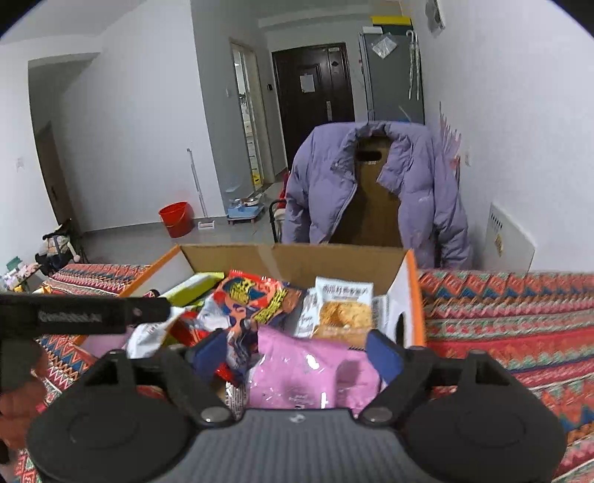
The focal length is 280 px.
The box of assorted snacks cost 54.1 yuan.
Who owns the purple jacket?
Can't tell from the photo
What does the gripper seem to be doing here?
Picking up packaged snacks from a box
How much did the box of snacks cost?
54.1 yuan
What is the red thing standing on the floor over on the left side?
A bucket
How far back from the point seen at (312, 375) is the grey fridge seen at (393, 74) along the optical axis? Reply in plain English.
1.78 meters.
